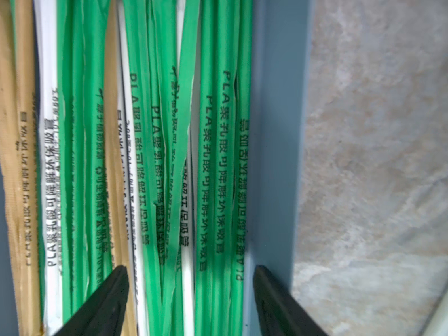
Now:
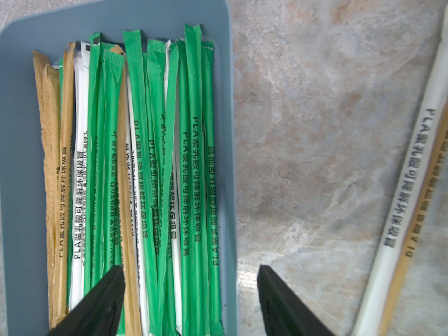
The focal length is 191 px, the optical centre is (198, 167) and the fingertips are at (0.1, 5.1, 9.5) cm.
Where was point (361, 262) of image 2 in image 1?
[433, 282]
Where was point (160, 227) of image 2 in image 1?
[166, 231]
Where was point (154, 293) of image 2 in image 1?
[157, 313]
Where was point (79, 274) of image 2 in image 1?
[56, 285]
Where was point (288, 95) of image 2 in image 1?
[365, 47]
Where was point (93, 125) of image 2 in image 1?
[66, 78]
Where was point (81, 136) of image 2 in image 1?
[48, 96]
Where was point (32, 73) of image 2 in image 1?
out of view
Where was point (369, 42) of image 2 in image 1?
out of view
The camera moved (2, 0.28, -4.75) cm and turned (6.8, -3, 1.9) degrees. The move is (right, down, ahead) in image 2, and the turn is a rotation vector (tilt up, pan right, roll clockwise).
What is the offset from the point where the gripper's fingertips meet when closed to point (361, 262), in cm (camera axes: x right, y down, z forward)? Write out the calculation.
In image 1: (433, 282)
Lens distortion: small
Corrected for the turn = (433, 282) rotated by (-6.8, 3, -1.9) degrees = (487, 316)
Parallax in x = 487 - 361 = 126 px
Pixels from centre = 487 - 198 = 289 px
Depth = (focal length × move right - pixels from centre × move ahead) / parallax = (191 × 2 - 289 × (-4.75)) / 126 = (382 - (-1372.75)) / 126 = 1754.75 / 126 = 13.9 cm
Right of the camera ≈ 11.9 cm
Down from the camera ≈ 6.5 cm
Offset = (right, down, depth) - fingertips = (11.9, 6.5, 13.9) - (0.1, 5.1, 9.5) = (11.8, 1.4, 4.4) cm
Between the fingers? no
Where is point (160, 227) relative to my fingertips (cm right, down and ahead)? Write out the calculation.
In image 1: (166, 231)
Lens distortion: small
Corrected for the turn = (166, 231) rotated by (-6.8, 3, -1.9) degrees = (178, 258)
Parallax in y = 258 - 227 = 31 px
Pixels from centre = 258 - 167 = 91 px
Depth = (focal length × move down - pixels from centre × move ahead) / parallax = (191 × 0.28 - 91 × (-4.75)) / 31 = (53.48 - (-432.25)) / 31 = 485.73 / 31 = 15.7 cm
Right of the camera ≈ -3.2 cm
Down from the camera ≈ 4.6 cm
Offset = (right, down, depth) - fingertips = (-3.2, 4.6, 15.7) - (0.1, 5.1, 9.5) = (-3.3, -0.5, 6.2) cm
Between the fingers? no
